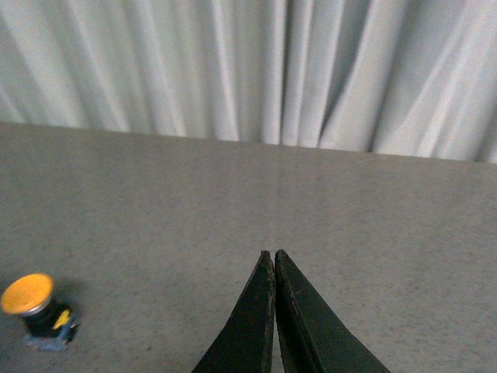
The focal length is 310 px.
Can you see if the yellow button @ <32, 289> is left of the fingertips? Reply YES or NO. YES
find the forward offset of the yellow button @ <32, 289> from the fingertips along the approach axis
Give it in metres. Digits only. 0.111
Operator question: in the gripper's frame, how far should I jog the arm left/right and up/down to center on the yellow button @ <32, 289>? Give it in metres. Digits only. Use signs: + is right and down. (-0.196, 0.138)
